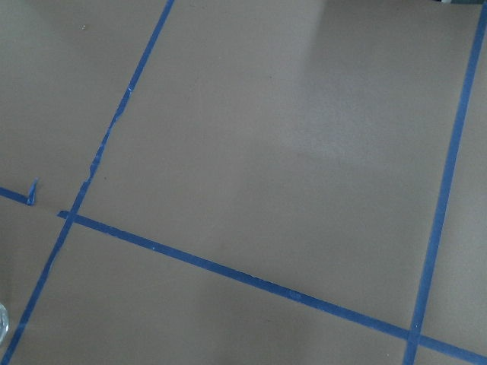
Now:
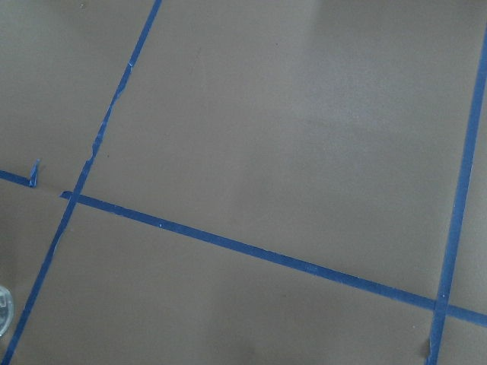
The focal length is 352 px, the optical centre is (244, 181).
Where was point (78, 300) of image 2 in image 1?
[72, 318]
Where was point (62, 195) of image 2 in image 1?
[59, 214]
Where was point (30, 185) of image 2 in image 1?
[28, 203]
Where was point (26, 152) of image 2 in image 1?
[24, 170]
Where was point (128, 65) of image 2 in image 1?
[128, 90]
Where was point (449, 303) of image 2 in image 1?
[421, 333]
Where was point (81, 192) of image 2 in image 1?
[78, 212]
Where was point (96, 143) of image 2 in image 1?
[93, 164]
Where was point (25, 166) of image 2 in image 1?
[24, 184]
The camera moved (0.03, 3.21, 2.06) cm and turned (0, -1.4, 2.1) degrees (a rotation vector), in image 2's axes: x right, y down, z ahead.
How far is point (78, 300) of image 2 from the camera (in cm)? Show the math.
In image 1: (72, 318)
Lens distortion: small
Without the rotation = (72, 318) rotated by (0, 1.4, -2.1) degrees = (88, 322)
Disparity in y = 322 - 300 = 22 px
Pixels from centre = 322 - 181 = 141 px
Depth = (focal length · move down - pixels from centre · move ahead) / disparity = (352 · 3.21 - 141 · 2.06) / 22 = (1129.92 - 290.46) / 22 = 839.46 / 22 = 38.2 cm
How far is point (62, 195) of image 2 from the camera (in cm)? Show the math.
In image 1: (59, 214)
Lens distortion: small
Without the rotation = (59, 214) rotated by (0, 1.4, -2.1) degrees = (71, 220)
Disparity in y = 220 - 195 = 25 px
Pixels from centre = 220 - 181 = 39 px
Depth = (focal length · move down - pixels from centre · move ahead) / disparity = (352 · 3.21 - 39 · 2.06) / 25 = (1129.92 - 80.34) / 25 = 1049.58 / 25 = 42.0 cm
